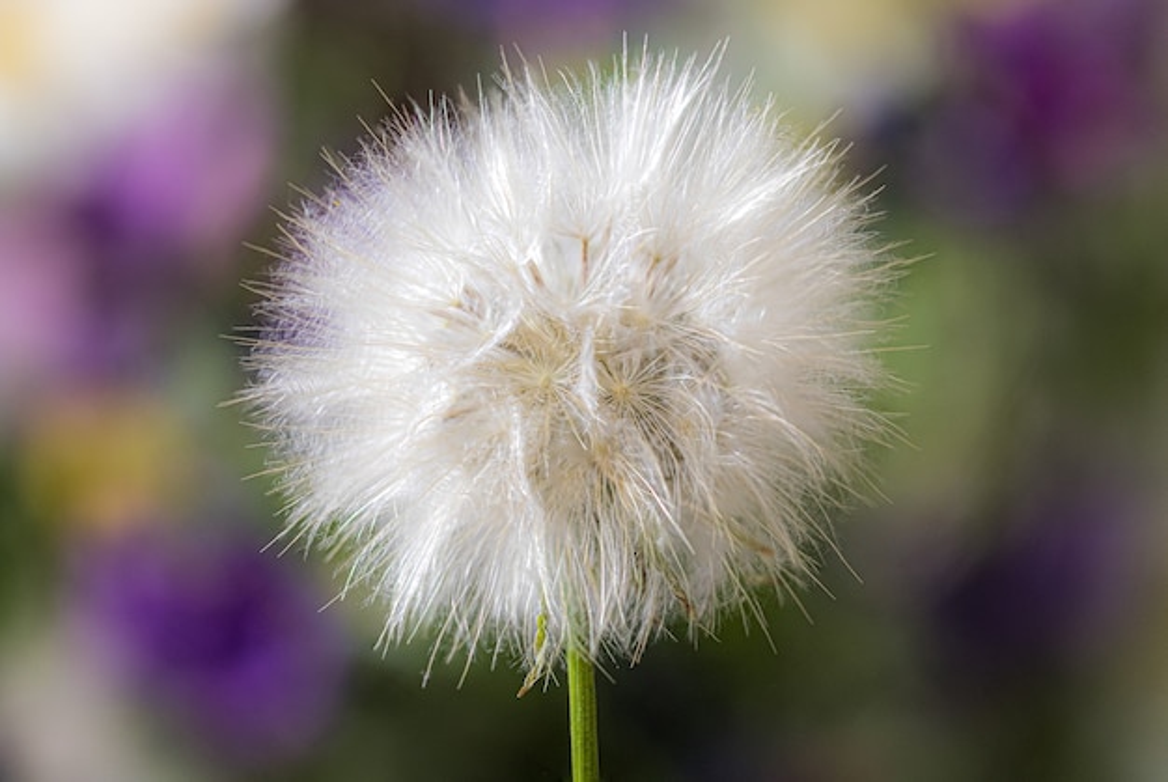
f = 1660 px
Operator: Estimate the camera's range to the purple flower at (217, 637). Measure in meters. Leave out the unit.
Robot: 0.227
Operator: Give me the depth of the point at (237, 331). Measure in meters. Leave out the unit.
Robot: 0.226
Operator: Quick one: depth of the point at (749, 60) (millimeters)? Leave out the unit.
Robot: 213
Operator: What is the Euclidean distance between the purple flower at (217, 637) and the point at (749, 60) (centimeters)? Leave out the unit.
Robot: 10.5
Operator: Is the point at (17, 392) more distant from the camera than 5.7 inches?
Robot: Yep.
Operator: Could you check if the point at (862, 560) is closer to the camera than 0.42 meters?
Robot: Yep.
